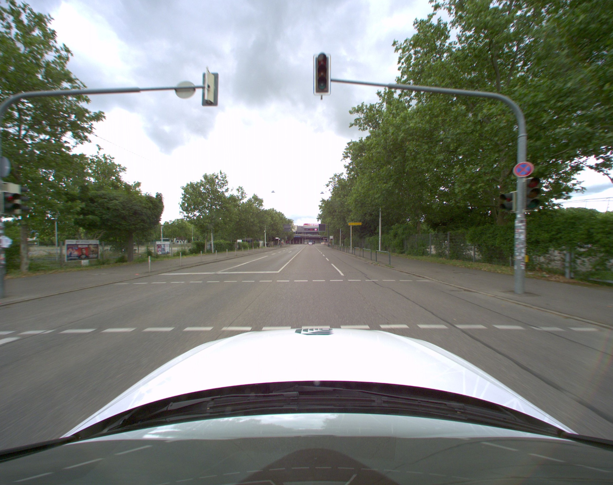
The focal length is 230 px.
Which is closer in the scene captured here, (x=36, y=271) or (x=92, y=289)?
(x=92, y=289)

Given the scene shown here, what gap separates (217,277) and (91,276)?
18.4ft

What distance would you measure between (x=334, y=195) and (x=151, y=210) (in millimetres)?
36912

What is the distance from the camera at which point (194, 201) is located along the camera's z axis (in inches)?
949

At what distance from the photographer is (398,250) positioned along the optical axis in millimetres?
24721

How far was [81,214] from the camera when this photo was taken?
519 inches

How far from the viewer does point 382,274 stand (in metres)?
10.7

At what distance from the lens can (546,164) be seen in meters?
9.35

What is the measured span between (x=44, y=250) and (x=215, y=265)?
27.0 feet

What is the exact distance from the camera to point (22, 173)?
1028 centimetres

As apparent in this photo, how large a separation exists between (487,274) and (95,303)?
1379cm

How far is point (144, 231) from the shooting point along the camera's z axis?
53.2 feet

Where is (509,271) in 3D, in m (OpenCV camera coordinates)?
(8.99, 1.33, 10.40)

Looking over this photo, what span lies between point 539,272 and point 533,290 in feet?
14.0

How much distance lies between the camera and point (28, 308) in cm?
578

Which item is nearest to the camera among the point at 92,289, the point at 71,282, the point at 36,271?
the point at 92,289

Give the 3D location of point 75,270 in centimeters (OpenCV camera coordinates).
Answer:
(-1215, 150, 1183)

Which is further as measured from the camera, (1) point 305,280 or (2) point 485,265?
(2) point 485,265

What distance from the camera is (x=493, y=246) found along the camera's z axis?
12.4 metres

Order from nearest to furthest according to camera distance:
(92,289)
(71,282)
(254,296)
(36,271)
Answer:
(254,296)
(92,289)
(71,282)
(36,271)

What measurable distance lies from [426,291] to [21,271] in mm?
16870

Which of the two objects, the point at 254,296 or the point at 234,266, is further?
the point at 234,266

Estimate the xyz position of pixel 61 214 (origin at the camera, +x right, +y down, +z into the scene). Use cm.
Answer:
(-1198, -125, 1102)
